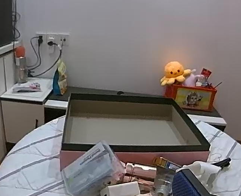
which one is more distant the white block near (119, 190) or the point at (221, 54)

Probably the point at (221, 54).

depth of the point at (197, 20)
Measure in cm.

Depth: 151.7cm.

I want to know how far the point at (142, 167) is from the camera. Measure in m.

The camera is 0.361m from the point at (142, 167).

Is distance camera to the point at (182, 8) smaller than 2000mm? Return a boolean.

true

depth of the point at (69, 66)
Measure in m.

Approximately 1.633m.

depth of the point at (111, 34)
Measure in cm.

The camera is 155.6cm from the point at (111, 34).

